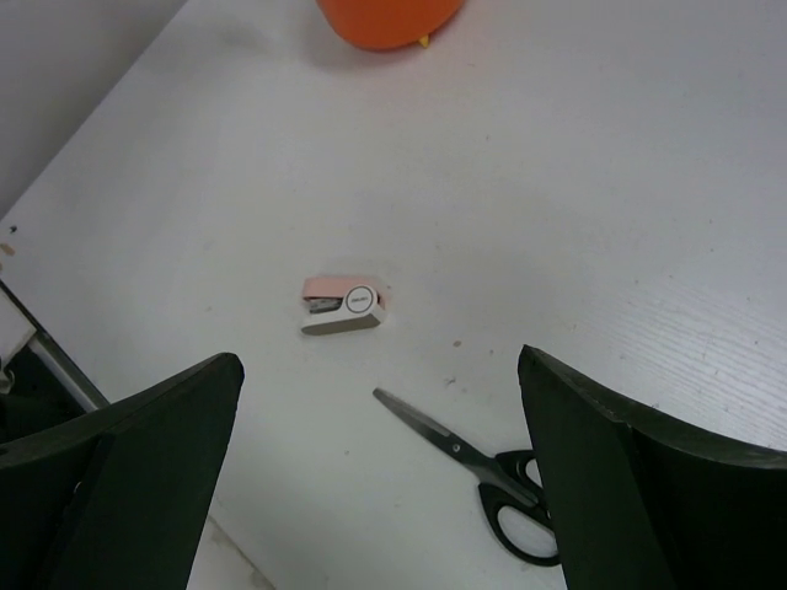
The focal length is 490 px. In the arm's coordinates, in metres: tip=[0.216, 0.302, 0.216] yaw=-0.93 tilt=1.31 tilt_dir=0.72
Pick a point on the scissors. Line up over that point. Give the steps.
Scissors: pixel (507, 486)
Where the gripper would land: (476, 443)
Gap right in the picture ≈ 0.017 m
Gap up in the picture ≈ -0.028 m
Picture right, in the arm's axes = (cos(yaw), sin(yaw)) = (cos(-0.93), sin(-0.93)) = (0.598, -0.802)
Picture up, in the arm's axes = (-sin(yaw), cos(yaw)) = (0.802, 0.598)
Move = gap right · picture right + gap up · picture up = 0.017 · (0.598, -0.802) + (-0.028) · (0.802, 0.598) = (-0.012, -0.030) m
New position = tip + move = (0.216, 0.302) + (-0.012, -0.030) = (0.204, 0.272) m
Length of the move = √((-0.012)² + (-0.030)²) = 0.032 m
Lined up to begin with (within 0.02 m)? 0.032 ≥ 0.02, so no
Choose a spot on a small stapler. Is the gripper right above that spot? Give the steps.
Small stapler: pixel (346, 304)
Where the gripper would land: (476, 443)
Gap right in the picture ≈ -0.082 m
Gap up in the picture ≈ 0.097 m
Picture right, in the arm's axes = (cos(yaw), sin(yaw)) = (cos(-0.93), sin(-0.93)) = (0.598, -0.802)
Picture up, in the arm's axes = (-sin(yaw), cos(yaw)) = (0.802, 0.598)
Move = gap right · picture right + gap up · picture up = -0.082 · (0.598, -0.802) + 0.097 · (0.802, 0.598) = (0.029, 0.124) m
New position = tip + move = (0.216, 0.302) + (0.029, 0.124) = (0.245, 0.426) m
Length of the move = √(0.029² + 0.124²) = 0.127 m
Lined up (within 0.02 m)? 0.127 ≥ 0.02, so no
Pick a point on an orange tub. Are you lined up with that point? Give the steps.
Orange tub: pixel (367, 23)
Where the gripper would land: (476, 443)
Gap right in the picture ≈ -0.057 m
Gap up in the picture ≈ 0.343 m
Picture right, in the arm's axes = (cos(yaw), sin(yaw)) = (cos(-0.93), sin(-0.93)) = (0.598, -0.802)
Picture up, in the arm's axes = (-sin(yaw), cos(yaw)) = (0.802, 0.598)
Move = gap right · picture right + gap up · picture up = -0.057 · (0.598, -0.802) + 0.343 · (0.802, 0.598) = (0.241, 0.251) m
New position = tip + move = (0.216, 0.302) + (0.241, 0.251) = (0.457, 0.553) m
Length of the move = √(0.241² + 0.251²) = 0.348 m
Lined up (within 0.02 m)? 0.348 ≥ 0.02, so no
